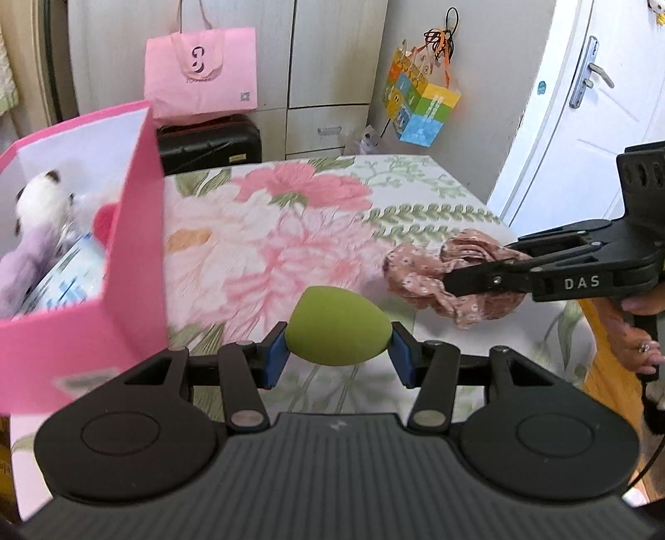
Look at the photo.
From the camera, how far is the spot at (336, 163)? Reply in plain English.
The picture puts the spot at (336, 163) at a depth of 41.8cm.
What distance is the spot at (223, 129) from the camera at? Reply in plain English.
The depth of the spot at (223, 129) is 73.9cm.
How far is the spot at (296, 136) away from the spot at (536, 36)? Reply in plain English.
The actual distance between the spot at (296, 136) and the spot at (536, 36) is close to 85.2cm.
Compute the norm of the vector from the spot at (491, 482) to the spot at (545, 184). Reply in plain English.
The segment joining the spot at (491, 482) and the spot at (545, 184) has a length of 92.0cm.
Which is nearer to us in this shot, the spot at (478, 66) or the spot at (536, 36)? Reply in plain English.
Comparing how far the spot at (478, 66) and the spot at (536, 36) are from the camera, the nearer is the spot at (536, 36).
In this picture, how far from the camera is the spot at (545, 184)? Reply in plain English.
The distance between the lens and the spot at (545, 184) is 72.1cm.
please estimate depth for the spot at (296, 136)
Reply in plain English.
The camera depth at the spot at (296, 136) is 105.6cm.
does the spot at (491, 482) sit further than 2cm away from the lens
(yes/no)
yes
